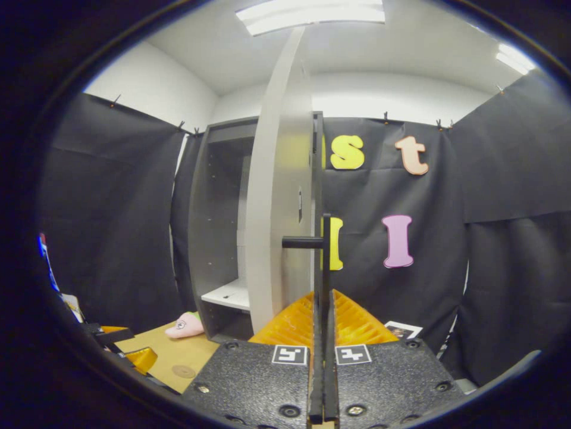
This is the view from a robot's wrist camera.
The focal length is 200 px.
Please tell me the depth of point (372, 96) as seen from the camera. Use mm. Use a full sentence.
From where the picture was taken, point (372, 96) is about 944 millimeters away.

What distance is point (363, 285) from the camera at? Use mm. Tell me briefly.
Point (363, 285) has a depth from the camera of 790 millimeters.

What is the depth value of point (339, 277)? Use mm. Tell me briefly.
The photo places point (339, 277) at a depth of 833 millimeters.

I want to know how far point (206, 144) is from the camera. Use mm. Tell me briefly.
From the lens, point (206, 144) is about 515 millimeters away.

How far away does point (339, 267) sit from the point where this was shot? Use mm. Tell me briefly.
The range from the camera to point (339, 267) is 843 millimeters.

